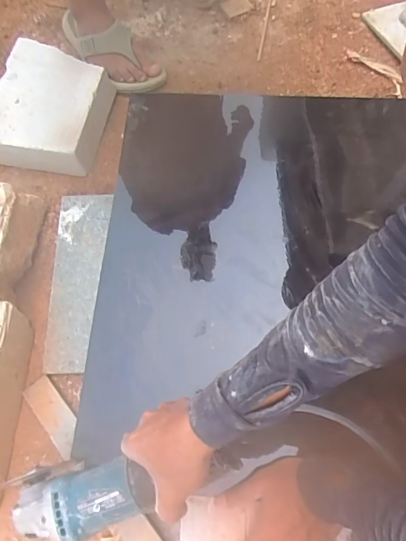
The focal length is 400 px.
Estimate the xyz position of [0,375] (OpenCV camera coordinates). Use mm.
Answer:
(-269, 140, 525)

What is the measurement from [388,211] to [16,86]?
2.223ft

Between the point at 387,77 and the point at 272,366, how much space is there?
0.766 m

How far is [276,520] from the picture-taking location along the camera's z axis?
1.389 feet

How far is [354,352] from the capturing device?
0.295 metres

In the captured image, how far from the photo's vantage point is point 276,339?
324mm

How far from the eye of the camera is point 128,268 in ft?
1.858

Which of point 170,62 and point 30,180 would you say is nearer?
point 30,180

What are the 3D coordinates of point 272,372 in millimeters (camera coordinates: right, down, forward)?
(53, 79, 312)

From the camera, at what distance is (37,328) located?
2.038 feet

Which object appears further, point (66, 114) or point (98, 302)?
point (66, 114)

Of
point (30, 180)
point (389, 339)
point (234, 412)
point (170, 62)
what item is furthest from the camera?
point (170, 62)

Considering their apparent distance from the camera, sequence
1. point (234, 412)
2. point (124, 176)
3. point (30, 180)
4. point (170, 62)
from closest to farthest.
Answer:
point (234, 412) → point (124, 176) → point (30, 180) → point (170, 62)

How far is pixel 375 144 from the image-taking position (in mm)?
631

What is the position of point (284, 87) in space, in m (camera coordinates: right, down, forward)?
(0.167, -0.377, 0.822)

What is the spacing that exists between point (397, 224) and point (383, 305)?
0.057m

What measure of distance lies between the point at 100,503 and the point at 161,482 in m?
0.085

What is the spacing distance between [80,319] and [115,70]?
521 mm

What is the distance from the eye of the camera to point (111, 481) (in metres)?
0.398

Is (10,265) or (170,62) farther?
(170,62)

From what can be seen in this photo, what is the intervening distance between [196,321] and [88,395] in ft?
0.535

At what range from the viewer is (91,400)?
1.614 ft

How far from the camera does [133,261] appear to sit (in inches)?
22.42
